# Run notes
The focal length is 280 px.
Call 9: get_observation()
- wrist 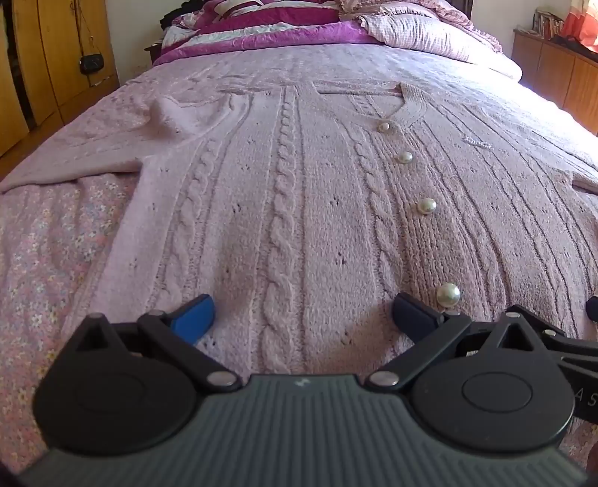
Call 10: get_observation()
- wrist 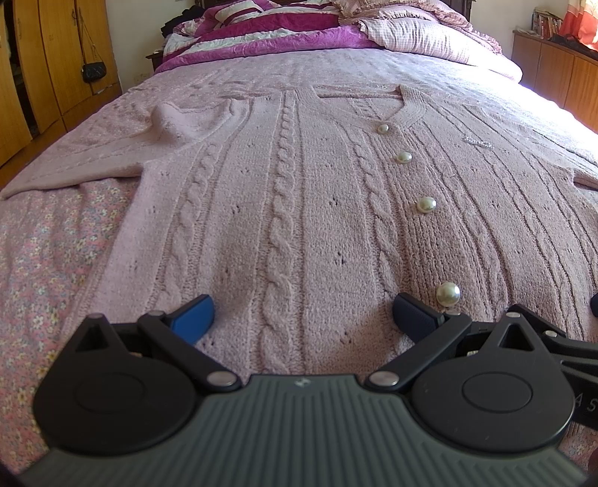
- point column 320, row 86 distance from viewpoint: 446 millimetres.
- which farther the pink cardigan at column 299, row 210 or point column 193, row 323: The pink cardigan at column 299, row 210.
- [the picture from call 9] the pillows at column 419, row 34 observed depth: 918 millimetres.
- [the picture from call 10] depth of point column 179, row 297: 141 millimetres.
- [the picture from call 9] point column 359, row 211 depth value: 187 millimetres.
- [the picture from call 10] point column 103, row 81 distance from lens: 1698 millimetres.
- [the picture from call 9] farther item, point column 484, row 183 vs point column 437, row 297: Point column 484, row 183.
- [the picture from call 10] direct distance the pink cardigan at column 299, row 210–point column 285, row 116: 187 millimetres.
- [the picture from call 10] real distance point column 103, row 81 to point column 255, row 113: 2451 millimetres.
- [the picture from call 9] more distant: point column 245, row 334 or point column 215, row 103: Point column 215, row 103.
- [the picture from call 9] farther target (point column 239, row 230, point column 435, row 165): Point column 435, row 165.
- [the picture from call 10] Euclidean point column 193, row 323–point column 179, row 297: 36 millimetres.
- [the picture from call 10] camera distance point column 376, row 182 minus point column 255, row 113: -131 millimetres.
